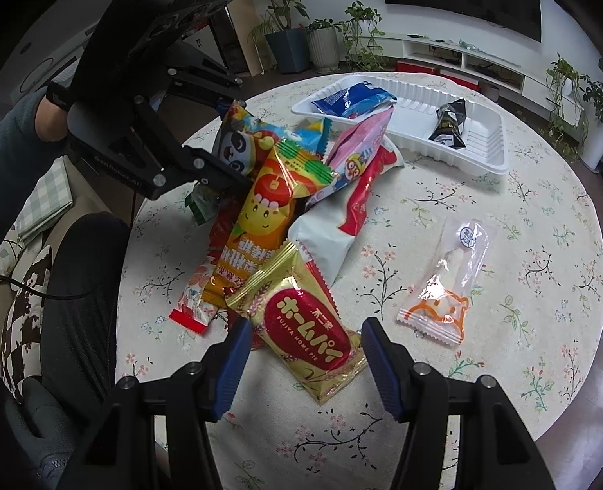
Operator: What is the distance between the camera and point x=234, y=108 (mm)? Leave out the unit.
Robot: 148
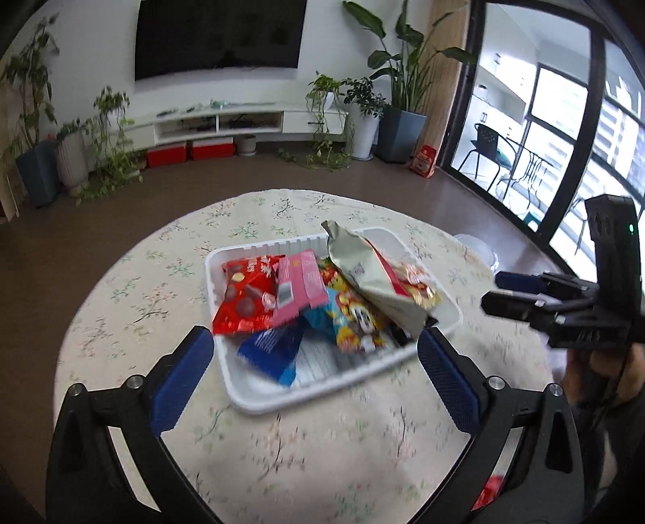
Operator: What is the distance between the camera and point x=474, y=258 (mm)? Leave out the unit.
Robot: 407
